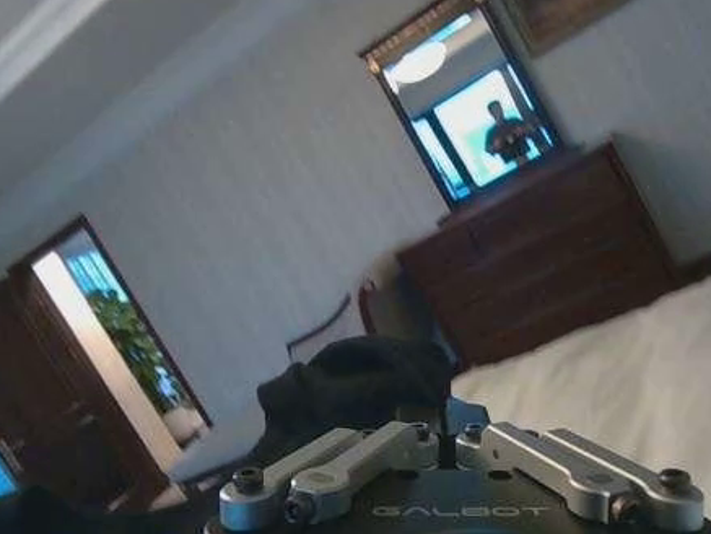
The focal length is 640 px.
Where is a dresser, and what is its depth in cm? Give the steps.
Position in the image: (553, 254)
Endpoints: (433, 311), (643, 208)
Span in pixels = √((643 − 433)² + (311 − 208)²) = 234 px
Actual span ≈ 110.4 cm
Distance from the camera = focal length × actual span / span in pixels = 640 × 110.4 / 234 = 301.9 cm
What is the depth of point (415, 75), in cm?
334.1
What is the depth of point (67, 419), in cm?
451.7
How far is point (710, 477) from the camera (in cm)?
79.3
